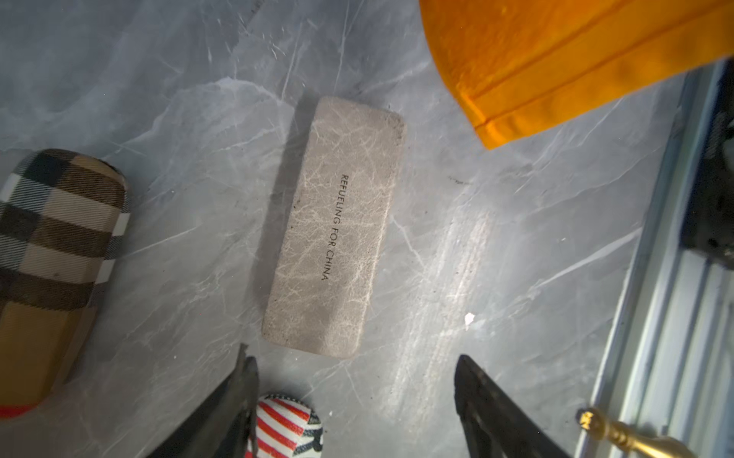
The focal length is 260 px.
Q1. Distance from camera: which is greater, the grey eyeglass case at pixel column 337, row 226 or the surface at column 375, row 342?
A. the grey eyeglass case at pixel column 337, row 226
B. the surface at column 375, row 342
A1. B

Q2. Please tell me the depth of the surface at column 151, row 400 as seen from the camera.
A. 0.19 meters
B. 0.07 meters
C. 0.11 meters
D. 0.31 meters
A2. A

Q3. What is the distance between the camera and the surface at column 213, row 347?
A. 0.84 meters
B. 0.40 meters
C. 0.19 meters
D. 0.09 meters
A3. C

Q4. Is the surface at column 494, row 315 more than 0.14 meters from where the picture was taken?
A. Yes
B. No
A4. A

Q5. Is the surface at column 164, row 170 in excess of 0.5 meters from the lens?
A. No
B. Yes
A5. A

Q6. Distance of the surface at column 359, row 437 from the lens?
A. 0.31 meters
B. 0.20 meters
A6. B

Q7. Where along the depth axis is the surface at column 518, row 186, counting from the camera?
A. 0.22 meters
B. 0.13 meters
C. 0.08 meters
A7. A

